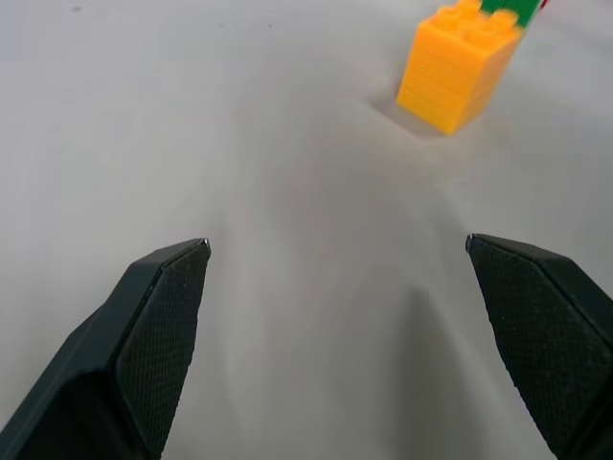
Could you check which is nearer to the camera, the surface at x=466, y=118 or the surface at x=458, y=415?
surface at x=458, y=415

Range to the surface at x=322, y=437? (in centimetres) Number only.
9.7

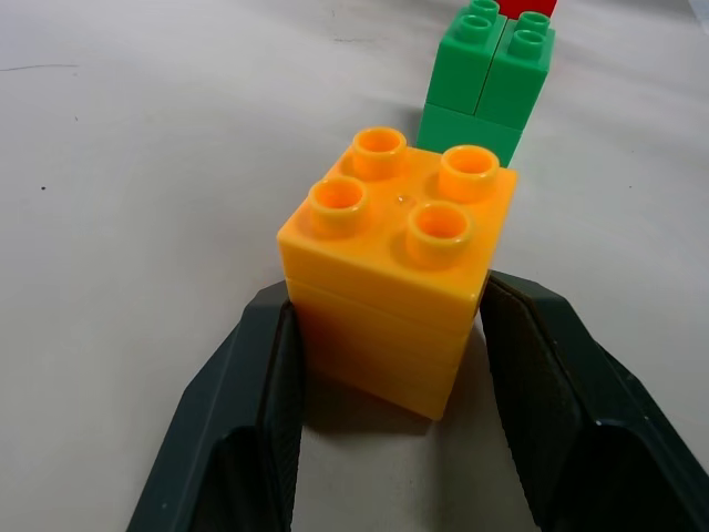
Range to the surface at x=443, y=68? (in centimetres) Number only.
12.8

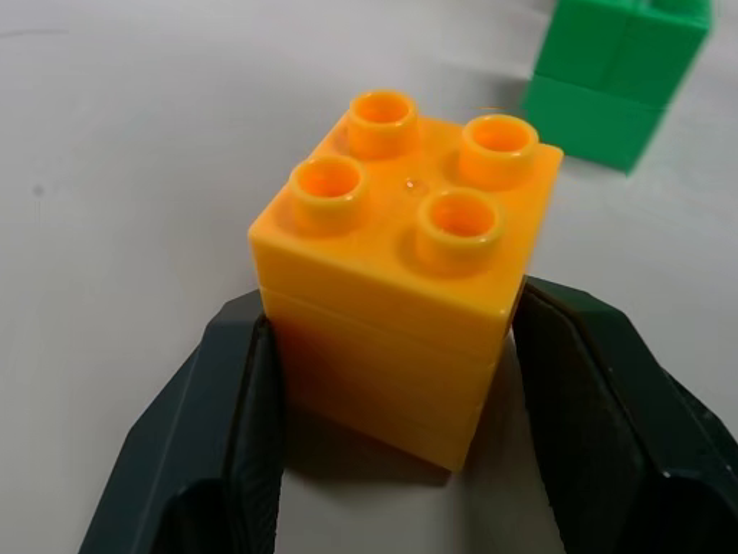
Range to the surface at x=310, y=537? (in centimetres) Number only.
8.2

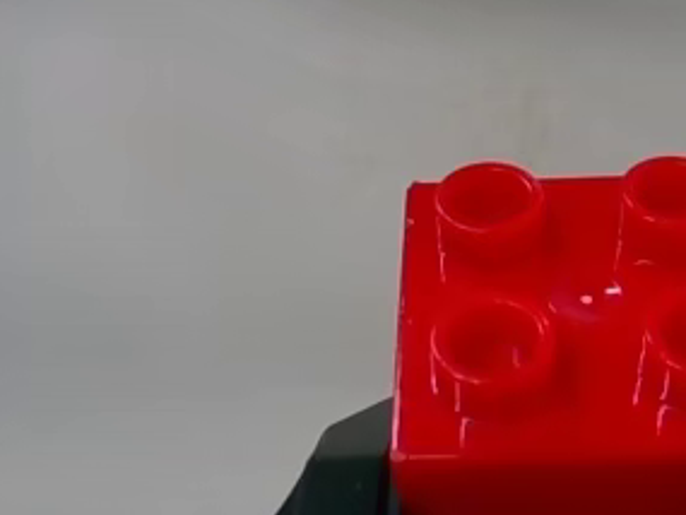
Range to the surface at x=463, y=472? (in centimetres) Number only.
6.8

